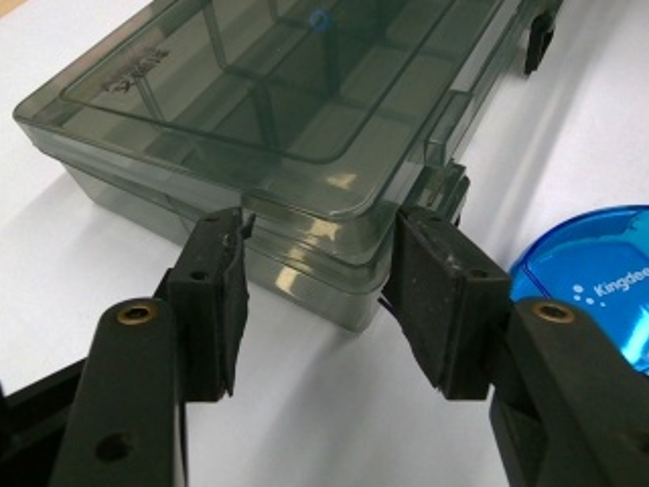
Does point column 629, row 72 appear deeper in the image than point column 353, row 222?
Yep.
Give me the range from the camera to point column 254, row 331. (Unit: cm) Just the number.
13.9
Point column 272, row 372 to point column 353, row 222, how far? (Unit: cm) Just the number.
6.4
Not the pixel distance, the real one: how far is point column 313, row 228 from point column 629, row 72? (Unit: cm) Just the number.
18.7
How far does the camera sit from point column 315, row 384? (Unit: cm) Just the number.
12.8
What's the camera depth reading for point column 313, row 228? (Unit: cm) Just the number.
9.0
